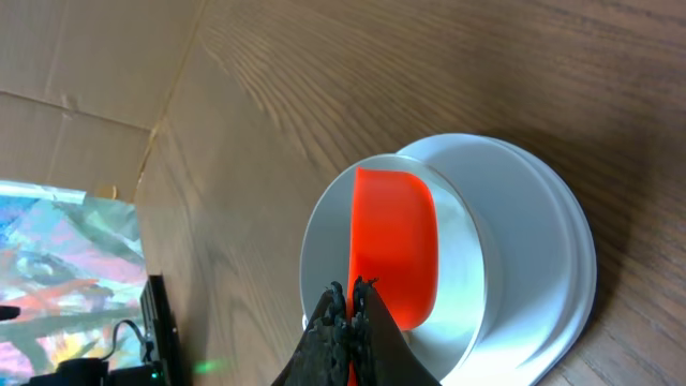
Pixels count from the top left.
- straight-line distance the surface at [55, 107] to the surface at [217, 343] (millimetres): 639
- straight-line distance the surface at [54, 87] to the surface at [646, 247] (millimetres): 940
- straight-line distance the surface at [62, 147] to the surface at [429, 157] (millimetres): 879
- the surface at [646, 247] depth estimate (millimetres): 166
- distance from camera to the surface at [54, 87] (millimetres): 705
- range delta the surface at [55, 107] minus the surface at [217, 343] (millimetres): 276
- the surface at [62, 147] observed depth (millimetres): 772
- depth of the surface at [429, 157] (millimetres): 217
